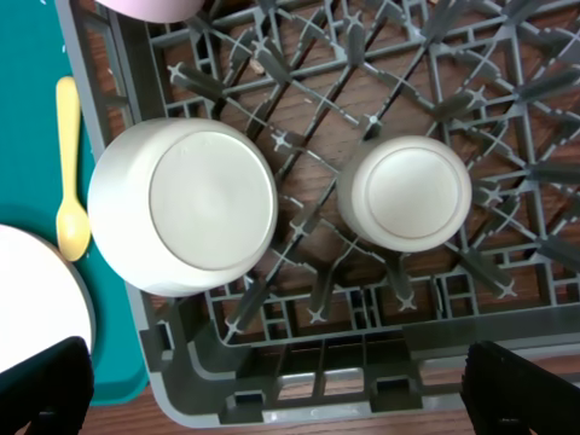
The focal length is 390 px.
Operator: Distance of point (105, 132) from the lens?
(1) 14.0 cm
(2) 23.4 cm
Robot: (2) 23.4 cm
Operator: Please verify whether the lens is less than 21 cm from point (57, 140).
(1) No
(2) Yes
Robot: (1) No
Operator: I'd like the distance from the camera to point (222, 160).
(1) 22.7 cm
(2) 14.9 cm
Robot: (1) 22.7 cm
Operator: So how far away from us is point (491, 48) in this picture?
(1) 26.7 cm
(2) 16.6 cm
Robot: (1) 26.7 cm
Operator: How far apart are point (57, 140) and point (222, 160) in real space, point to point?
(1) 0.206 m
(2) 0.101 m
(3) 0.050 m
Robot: (1) 0.206 m
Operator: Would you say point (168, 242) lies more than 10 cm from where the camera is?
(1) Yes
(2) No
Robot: (1) Yes
